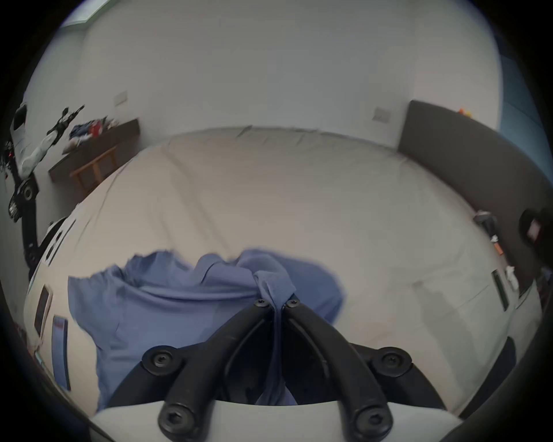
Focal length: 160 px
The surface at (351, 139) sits 1120 millimetres from the camera.
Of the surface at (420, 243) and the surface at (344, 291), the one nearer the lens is the surface at (344, 291).
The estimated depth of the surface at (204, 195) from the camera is 430 millimetres.
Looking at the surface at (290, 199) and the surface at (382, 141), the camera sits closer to the surface at (290, 199).
